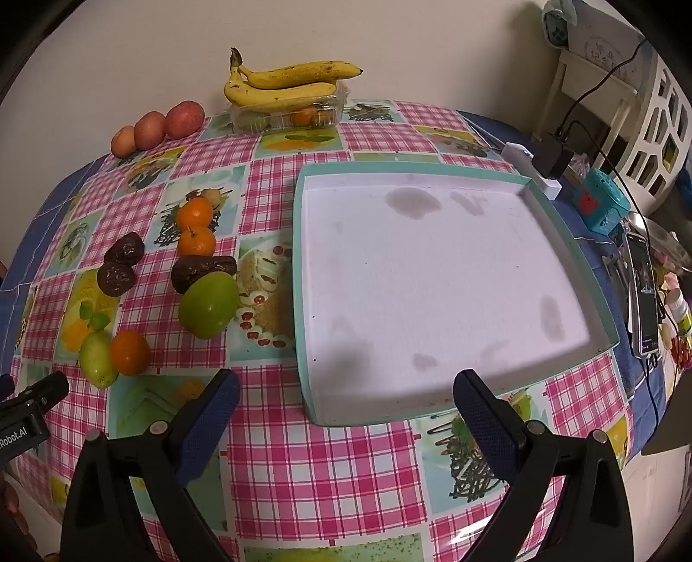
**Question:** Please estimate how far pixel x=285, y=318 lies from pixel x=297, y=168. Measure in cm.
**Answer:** approx. 18.9 cm

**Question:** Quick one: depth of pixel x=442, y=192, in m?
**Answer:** approx. 0.271 m

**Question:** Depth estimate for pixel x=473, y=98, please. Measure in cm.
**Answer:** approx. 42.0 cm

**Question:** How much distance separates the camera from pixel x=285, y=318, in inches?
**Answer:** approx. 7.7 in

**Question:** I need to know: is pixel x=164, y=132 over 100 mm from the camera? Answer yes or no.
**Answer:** yes

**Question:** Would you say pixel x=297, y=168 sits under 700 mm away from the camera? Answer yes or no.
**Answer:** yes

